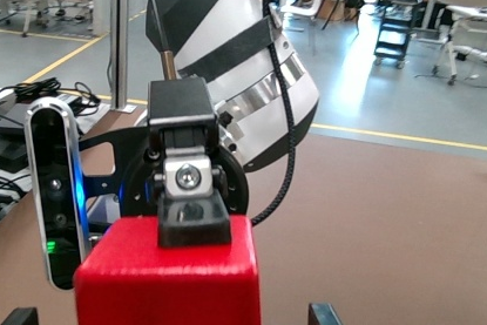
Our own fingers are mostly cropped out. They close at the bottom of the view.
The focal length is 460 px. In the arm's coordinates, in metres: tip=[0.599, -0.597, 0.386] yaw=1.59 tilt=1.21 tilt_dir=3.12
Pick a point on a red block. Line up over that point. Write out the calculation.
Red block: at (169, 319)
Going straight down, the gripper lands at: (175, 314)
Error right in the image ≈ -0.002 m
Error up in the image ≈ -0.019 m
Image right, in the arm's axes = (cos(yaw), sin(yaw)) = (cos(1.59), sin(1.59)) = (-0.019, 1.000)
Image up, in the arm's axes = (-sin(yaw), cos(yaw)) = (-1.000, -0.019)
Move = error right · image right + error up · image up = -0.002 · (-0.019, 1.000) + (-0.019) · (-1.000, -0.019) = (0.019, -0.002) m
New position = tip + move = (0.599, -0.597) + (0.019, -0.002) = (0.618, -0.599) m
Distance to move = √(0.019² + (-0.002)²) = 0.019 m
Lined up already (within 0.02 m)? 0.019 < 0.02, so yes
